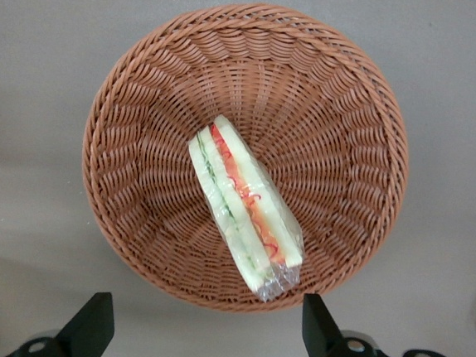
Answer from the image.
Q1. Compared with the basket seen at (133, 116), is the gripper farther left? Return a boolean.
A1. False

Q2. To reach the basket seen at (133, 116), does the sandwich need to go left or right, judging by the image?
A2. Left.

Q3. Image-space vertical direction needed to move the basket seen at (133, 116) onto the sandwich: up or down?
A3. Down.

